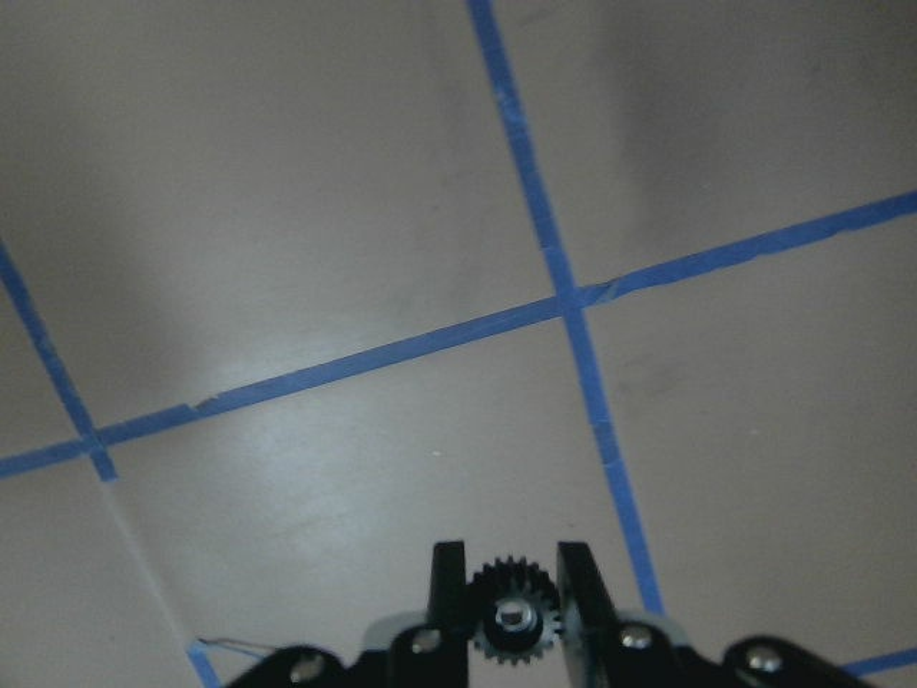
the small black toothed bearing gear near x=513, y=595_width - 1.7 centimetres
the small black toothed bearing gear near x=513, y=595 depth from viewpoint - 13.8 centimetres
